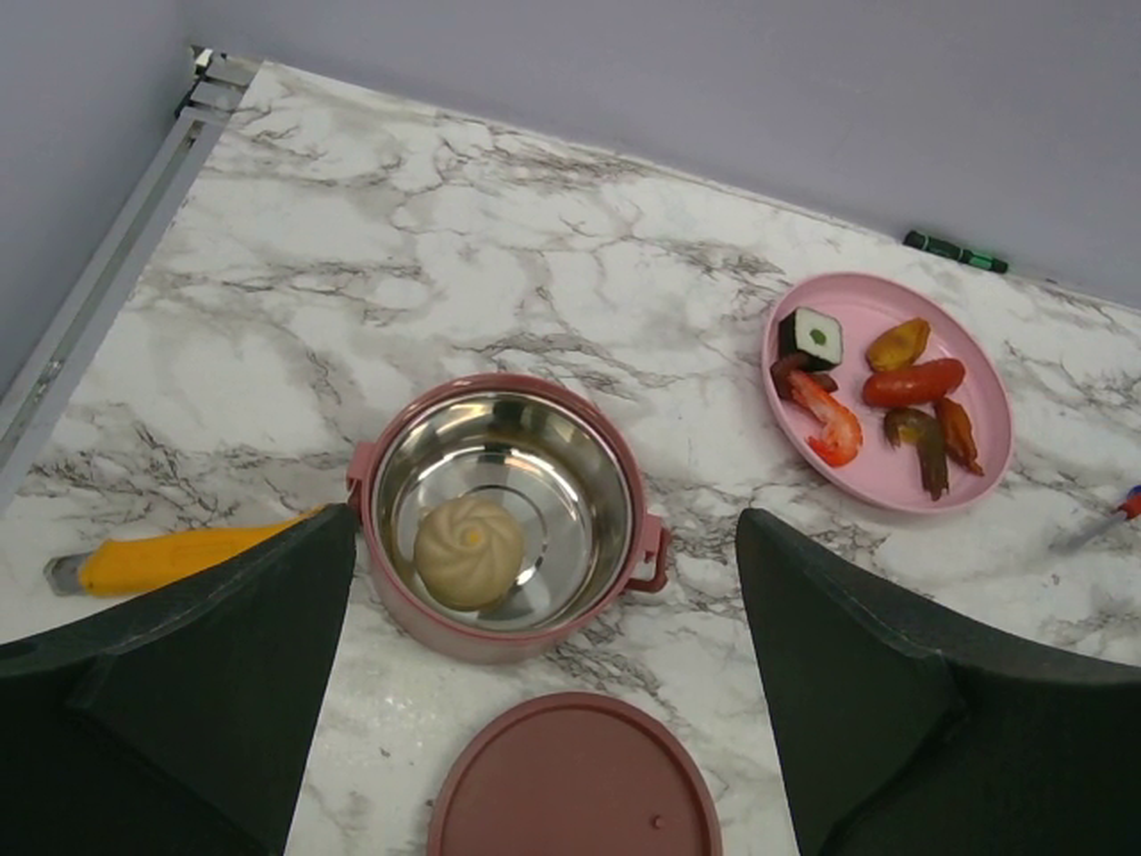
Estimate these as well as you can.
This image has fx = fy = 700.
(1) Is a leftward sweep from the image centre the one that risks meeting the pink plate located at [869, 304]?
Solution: no
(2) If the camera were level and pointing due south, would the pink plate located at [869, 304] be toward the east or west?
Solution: west
